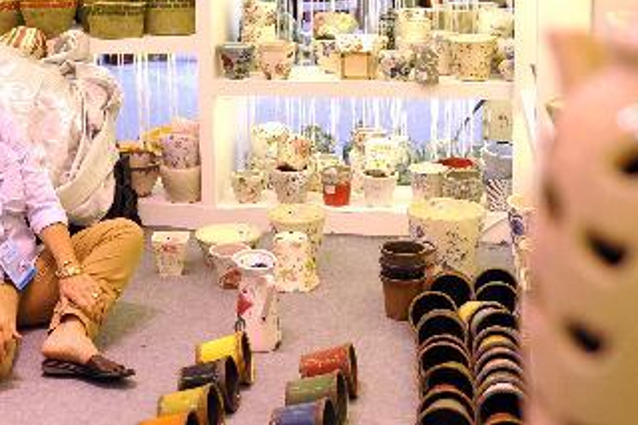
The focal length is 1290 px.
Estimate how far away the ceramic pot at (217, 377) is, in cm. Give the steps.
Edge pixels: (178, 385), (240, 385)
Actual size ≈ 15.1 cm
Size in pixels = 240 - 178 = 62 px
Distance = focal length · actual size / size in pixels = 1290 · 15.1 / 62 = 314.2 cm
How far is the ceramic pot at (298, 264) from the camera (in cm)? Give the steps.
Edge pixels: (295, 230), (295, 292)
Actual size ≈ 18.8 cm
Size in pixels = 292 - 230 = 62 px
Distance = focal length · actual size / size in pixels = 1290 · 18.8 / 62 = 391.2 cm
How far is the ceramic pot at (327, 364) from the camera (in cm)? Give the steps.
Edge pixels: (299, 370), (358, 370)
Actual size ≈ 14.8 cm
Size in pixels = 358 - 299 = 59 px
Distance = focal length · actual size / size in pixels = 1290 · 14.8 / 59 = 323.6 cm
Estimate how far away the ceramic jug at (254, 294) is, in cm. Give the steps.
Edge pixels: (253, 248), (261, 352)
Actual size ≈ 28.2 cm
Size in pixels = √((261 - 253)² + (352 - 248)²) = 104 px
Distance = focal length · actual size / size in pixels = 1290 · 28.2 / 104 = 349.8 cm
